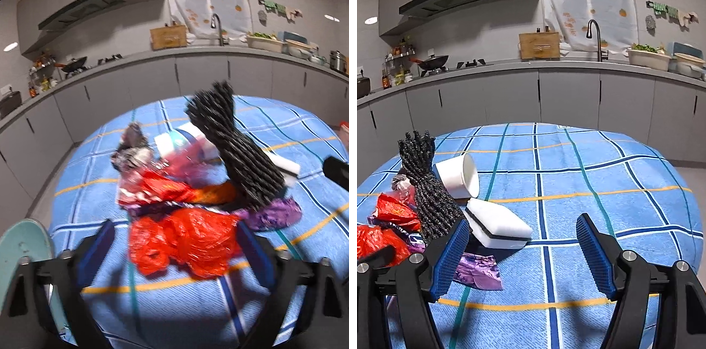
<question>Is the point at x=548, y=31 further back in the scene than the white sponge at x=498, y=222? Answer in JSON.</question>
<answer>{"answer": true}</answer>
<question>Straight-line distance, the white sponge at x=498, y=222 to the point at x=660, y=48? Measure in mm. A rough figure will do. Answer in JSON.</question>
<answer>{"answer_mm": 1973}</answer>
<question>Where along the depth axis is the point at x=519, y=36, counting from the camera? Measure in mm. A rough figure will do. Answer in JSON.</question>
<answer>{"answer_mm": 1476}</answer>
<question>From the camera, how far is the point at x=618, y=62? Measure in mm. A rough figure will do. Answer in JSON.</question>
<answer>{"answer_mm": 1461}</answer>
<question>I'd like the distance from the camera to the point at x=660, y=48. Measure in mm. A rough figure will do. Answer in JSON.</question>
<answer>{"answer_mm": 1227}</answer>
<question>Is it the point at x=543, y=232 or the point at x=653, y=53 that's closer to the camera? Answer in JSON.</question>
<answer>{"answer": "point at x=543, y=232"}</answer>
